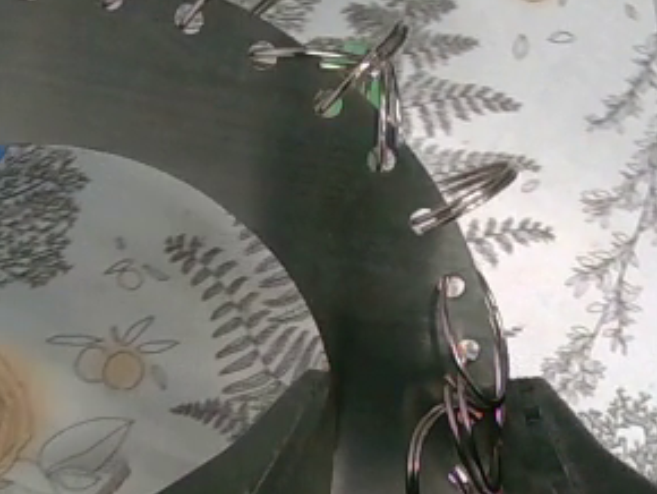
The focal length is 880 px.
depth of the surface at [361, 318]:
139 mm
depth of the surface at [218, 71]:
132 mm
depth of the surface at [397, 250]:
136 mm
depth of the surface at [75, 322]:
241 mm
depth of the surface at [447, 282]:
137 mm
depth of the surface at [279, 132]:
134 mm
